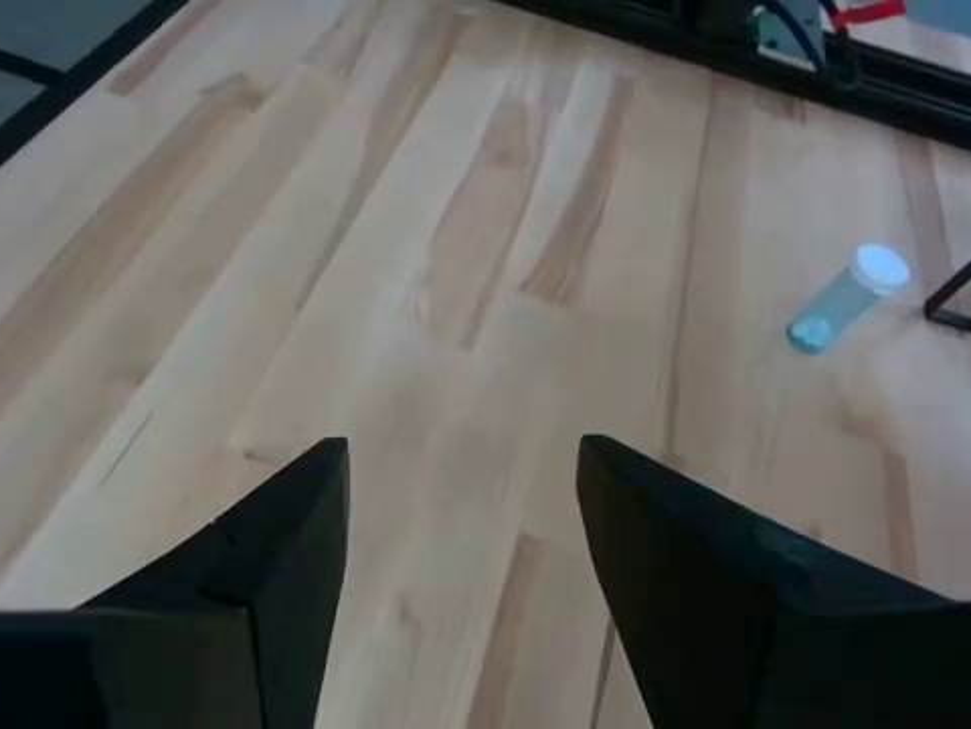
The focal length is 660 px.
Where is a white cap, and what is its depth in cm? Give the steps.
Position in the image: (880, 272)
Edges: (856, 257), (908, 283)
Size in the image = √((908 − 856)² + (283 − 257)²) = 58 px
Physical size ≈ 2.6 cm
Depth = focal length × physical size ÷ size in the image = 660 × 2.6 ÷ 58 = 29.6 cm
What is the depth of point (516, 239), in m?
0.37
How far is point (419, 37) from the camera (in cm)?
47.6
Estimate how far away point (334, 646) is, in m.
0.24
